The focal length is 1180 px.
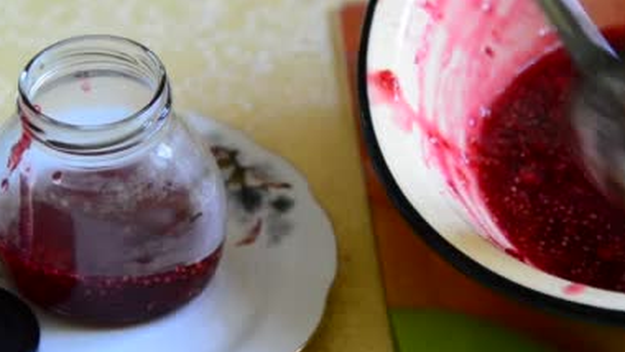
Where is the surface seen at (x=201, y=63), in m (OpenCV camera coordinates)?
(-0.09, -0.09, 0.95)

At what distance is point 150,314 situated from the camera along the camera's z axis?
73 cm

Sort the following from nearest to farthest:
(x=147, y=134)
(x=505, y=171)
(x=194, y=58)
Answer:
(x=147, y=134) < (x=505, y=171) < (x=194, y=58)

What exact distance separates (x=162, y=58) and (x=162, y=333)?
0.29 meters

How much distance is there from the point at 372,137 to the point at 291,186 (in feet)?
0.42

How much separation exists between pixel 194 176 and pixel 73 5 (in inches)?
12.8

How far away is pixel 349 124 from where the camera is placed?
2.96ft

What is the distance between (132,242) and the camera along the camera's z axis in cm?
70

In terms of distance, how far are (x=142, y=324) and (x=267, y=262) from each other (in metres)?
0.09

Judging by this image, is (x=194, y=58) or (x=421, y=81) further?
(x=194, y=58)

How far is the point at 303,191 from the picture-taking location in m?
0.80

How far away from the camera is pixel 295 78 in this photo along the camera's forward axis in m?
0.94

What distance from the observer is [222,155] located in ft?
2.72

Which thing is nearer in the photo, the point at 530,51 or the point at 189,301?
the point at 189,301

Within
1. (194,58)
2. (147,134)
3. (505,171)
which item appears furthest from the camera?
(194,58)

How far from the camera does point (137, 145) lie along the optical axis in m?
0.69

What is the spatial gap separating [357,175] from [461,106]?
0.30 ft

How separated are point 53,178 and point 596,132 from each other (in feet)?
1.11

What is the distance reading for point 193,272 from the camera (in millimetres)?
724

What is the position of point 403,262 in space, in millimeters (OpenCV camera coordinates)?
(61, 58, 794)

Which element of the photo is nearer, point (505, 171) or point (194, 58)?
point (505, 171)

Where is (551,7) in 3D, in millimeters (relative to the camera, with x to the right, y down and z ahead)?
(155, -109, 768)

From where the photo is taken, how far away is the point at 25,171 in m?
0.71
